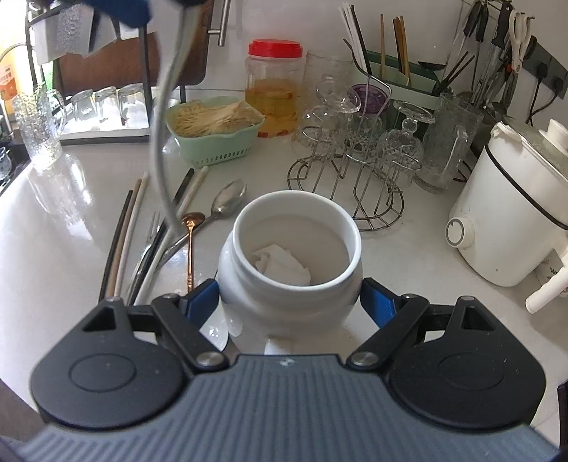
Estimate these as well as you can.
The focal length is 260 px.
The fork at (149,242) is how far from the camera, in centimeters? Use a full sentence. Looking through the camera, the fork at (149,242) is about 26.5cm away.
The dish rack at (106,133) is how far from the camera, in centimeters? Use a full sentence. Looking through the camera, the dish rack at (106,133) is about 39.1cm away.
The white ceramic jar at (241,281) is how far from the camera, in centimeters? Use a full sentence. Looking through the camera, the white ceramic jar at (241,281) is about 11.1cm away.
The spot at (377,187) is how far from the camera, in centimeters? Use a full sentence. Looking through the camera, the spot at (377,187) is about 37.8cm away.
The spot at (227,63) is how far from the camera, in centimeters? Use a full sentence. Looking through the camera, the spot at (227,63) is about 44.9cm away.
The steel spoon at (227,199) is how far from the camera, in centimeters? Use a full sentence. Looking through the camera, the steel spoon at (227,199) is about 30.0cm away.
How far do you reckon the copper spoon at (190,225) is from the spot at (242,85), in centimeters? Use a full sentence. Taking depth into account, the copper spoon at (190,225) and the spot at (242,85) are 35.3cm apart.
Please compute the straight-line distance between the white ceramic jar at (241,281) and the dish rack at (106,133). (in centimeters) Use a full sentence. The vector from the white ceramic jar at (241,281) to the dish rack at (106,133) has a length of 46.9cm.
